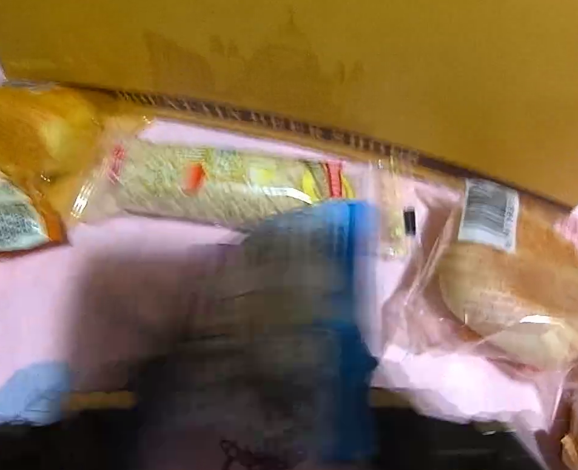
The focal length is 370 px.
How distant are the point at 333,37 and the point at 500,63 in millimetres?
57

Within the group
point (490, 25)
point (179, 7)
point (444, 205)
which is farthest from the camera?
point (444, 205)

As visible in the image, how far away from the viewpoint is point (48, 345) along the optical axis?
0.373ft

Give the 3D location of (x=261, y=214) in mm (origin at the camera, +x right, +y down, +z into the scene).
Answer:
(-10, -7, 130)

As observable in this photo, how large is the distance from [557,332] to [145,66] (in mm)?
188

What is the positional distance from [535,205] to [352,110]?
102 millimetres

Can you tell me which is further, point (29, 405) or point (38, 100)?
point (38, 100)

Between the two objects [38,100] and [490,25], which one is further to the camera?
[38,100]

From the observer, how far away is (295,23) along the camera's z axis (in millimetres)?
110

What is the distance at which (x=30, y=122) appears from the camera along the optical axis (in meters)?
0.119

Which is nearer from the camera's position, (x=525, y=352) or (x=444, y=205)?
(x=525, y=352)

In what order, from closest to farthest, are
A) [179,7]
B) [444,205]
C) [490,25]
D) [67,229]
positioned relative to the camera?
[490,25]
[179,7]
[67,229]
[444,205]

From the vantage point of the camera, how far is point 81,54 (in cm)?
13.7

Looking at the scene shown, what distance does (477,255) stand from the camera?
11.0cm

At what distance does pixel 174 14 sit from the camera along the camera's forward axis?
0.114 metres

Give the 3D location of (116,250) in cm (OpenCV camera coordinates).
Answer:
(-6.7, 0.6, 13.4)

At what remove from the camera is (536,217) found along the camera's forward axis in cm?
11.4

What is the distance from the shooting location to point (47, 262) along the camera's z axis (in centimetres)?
12.9

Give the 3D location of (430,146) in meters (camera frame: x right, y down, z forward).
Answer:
(0.059, -0.036, 0.143)

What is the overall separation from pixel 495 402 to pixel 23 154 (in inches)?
8.37

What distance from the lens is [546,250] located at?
10.7 centimetres

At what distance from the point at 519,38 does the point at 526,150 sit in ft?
0.172

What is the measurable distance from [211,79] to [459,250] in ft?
0.373
